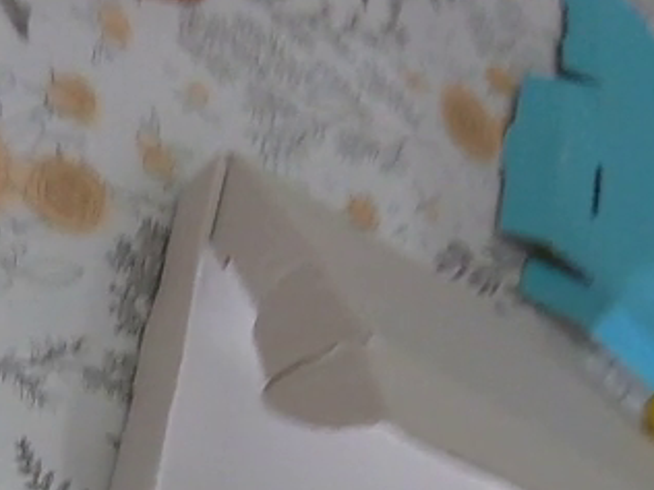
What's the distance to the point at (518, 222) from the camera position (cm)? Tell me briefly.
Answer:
About 43.3 centimeters from the camera.
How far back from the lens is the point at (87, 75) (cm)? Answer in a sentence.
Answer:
It's about 29.5 centimeters away.
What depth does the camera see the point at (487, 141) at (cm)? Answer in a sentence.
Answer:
It's 46.4 centimeters away.
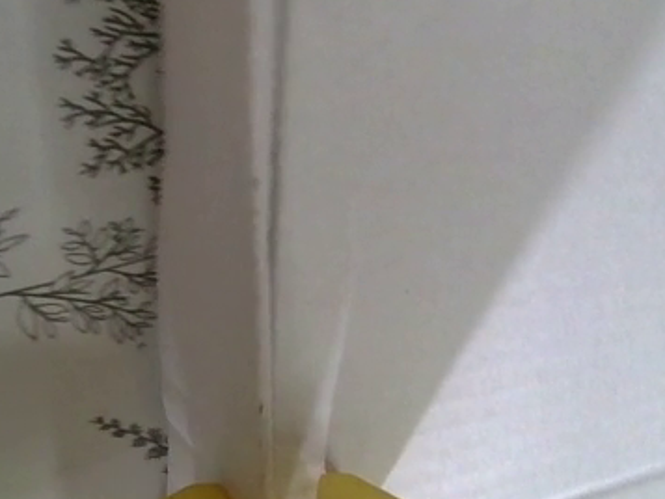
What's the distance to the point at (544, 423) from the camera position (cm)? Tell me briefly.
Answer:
About 15.3 centimeters from the camera.
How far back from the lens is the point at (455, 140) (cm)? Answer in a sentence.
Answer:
It's about 12.6 centimeters away.
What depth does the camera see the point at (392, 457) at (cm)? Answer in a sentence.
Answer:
It's 13.0 centimeters away.
